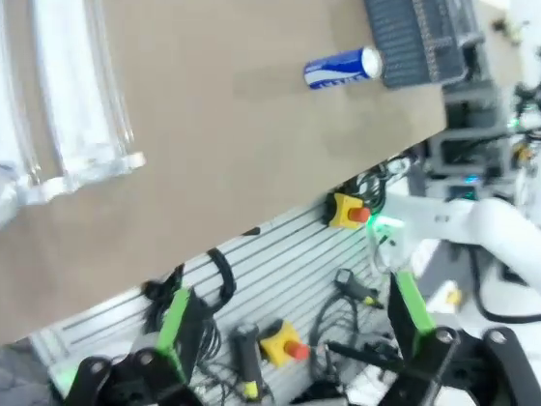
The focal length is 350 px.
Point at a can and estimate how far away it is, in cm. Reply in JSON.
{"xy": [342, 68], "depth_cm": 53.4}
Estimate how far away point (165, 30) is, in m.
0.430
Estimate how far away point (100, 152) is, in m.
0.382
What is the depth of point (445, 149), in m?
2.790
